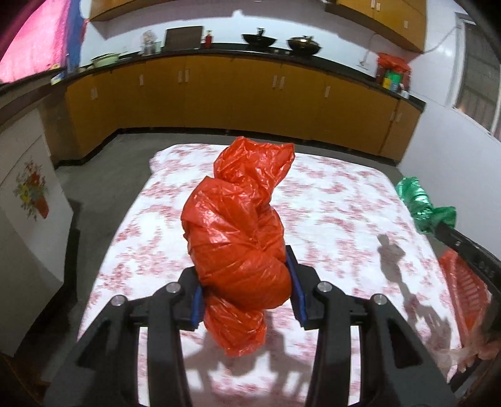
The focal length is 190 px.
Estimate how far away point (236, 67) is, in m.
1.19
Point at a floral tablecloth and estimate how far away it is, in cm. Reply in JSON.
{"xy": [328, 194], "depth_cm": 32.9}
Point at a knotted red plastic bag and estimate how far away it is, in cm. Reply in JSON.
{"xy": [238, 238], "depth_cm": 8.2}
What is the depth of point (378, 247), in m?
0.25
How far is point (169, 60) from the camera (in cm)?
111.2
